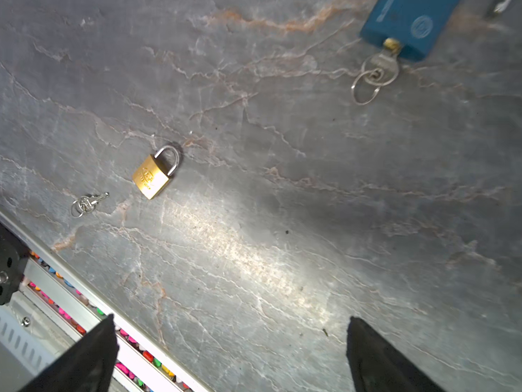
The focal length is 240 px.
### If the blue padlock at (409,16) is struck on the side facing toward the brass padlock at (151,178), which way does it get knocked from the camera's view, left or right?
right

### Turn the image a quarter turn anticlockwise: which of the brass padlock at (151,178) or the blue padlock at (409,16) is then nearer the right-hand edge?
the brass padlock

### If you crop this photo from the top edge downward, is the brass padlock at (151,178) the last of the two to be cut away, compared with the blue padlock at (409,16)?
yes

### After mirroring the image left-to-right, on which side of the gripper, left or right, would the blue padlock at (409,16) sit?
left

